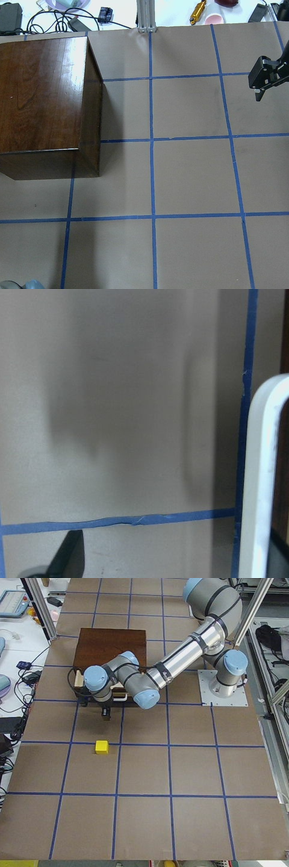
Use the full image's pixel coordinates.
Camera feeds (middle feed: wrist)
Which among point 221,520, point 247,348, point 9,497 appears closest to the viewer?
point 9,497

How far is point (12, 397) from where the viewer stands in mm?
241

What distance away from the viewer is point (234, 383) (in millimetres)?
278

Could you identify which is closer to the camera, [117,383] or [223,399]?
[117,383]

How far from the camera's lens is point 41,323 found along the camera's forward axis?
0.24m

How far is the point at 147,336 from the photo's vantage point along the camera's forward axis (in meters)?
0.25

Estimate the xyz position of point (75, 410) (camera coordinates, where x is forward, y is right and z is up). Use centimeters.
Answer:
(25.3, -6.2, 2.1)

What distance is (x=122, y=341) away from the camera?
9.88 inches

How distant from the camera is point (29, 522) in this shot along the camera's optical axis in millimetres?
261

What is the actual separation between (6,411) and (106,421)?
8.6cm

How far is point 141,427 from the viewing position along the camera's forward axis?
267mm

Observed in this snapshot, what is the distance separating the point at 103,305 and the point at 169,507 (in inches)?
7.95

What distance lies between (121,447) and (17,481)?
99mm

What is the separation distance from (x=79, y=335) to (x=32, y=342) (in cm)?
4.0

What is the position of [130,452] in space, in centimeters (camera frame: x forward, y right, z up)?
(26.9, -1.3, -1.8)

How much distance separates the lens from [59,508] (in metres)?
0.26
